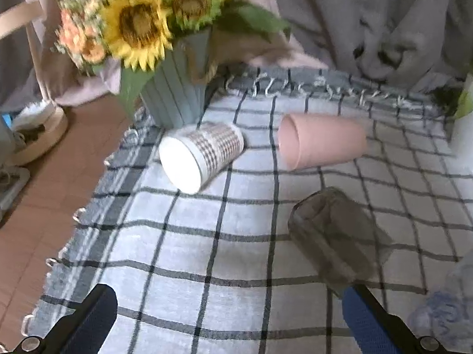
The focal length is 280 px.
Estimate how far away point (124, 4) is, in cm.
22.8
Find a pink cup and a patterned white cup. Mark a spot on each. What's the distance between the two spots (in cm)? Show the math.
Pink cup: at (308, 139), depth ≈ 31.0 cm
Patterned white cup: at (193, 155), depth ≈ 29.9 cm
Difference across the image ≈ 13.5 cm
Depth difference = 31.0 − 29.9 = 1.1 cm
Distance = √(difference across the image² + depth difference²) = √(13.5² + 1.1²) = 13.5 cm
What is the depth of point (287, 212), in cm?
31.5
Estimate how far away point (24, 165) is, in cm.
43.5
